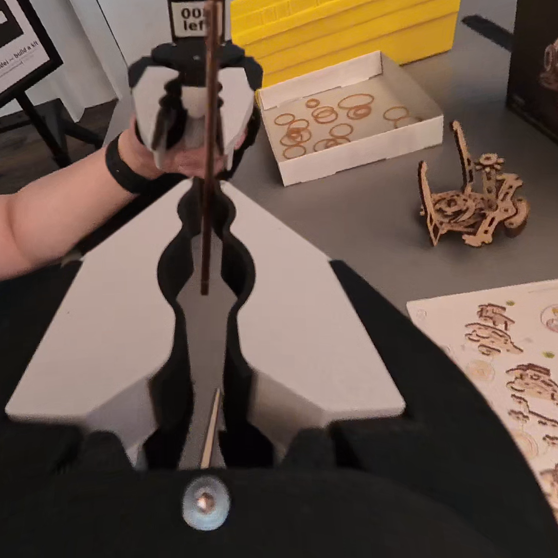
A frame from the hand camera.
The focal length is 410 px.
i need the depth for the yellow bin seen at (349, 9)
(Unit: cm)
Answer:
Close to 47.5 centimeters.
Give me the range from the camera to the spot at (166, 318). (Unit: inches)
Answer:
Roughly 3.1 inches from the viewpoint.
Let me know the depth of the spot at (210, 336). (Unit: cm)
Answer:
I'd estimate 35.4 centimeters.
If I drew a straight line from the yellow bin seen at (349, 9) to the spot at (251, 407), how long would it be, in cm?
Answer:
Looks like 53.8 centimeters.
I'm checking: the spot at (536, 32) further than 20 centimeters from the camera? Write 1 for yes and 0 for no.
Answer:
1
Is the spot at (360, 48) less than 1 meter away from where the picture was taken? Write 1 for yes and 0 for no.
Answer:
1
